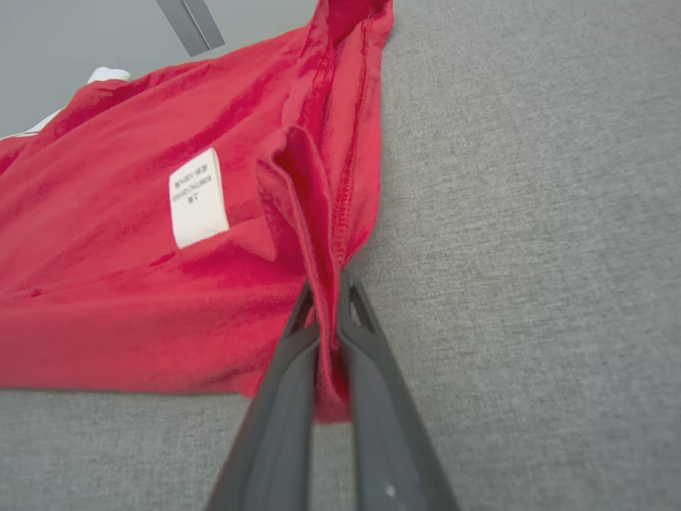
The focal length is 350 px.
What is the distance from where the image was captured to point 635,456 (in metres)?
0.087

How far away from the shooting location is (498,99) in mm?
163

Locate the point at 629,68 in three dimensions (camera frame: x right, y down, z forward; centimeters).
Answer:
(12.7, -8.2, 15.5)

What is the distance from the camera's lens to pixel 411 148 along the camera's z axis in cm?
15.9

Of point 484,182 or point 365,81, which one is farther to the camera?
point 365,81

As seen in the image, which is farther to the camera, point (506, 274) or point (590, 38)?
point (590, 38)

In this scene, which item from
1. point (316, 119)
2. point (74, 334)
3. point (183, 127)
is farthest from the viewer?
point (183, 127)

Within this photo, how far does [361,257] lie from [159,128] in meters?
0.167

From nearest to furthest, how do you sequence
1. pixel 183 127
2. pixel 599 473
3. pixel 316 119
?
pixel 599 473 < pixel 316 119 < pixel 183 127

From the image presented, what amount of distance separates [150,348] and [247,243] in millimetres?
55

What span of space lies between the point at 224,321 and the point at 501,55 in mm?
186

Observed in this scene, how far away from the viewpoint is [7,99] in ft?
2.132

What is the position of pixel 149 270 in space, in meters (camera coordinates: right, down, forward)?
(-0.086, 0.007, 0.152)

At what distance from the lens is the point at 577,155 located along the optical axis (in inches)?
5.35

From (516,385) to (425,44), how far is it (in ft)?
0.630

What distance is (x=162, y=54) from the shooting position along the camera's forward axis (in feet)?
2.046

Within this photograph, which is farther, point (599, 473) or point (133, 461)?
point (133, 461)

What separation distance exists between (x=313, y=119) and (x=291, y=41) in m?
0.101

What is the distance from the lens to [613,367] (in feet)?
0.322

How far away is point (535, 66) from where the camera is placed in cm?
17.0

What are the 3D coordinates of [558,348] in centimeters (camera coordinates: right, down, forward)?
(6.3, 2.7, 10.4)

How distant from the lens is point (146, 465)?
117 mm

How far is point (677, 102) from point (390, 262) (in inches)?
5.11
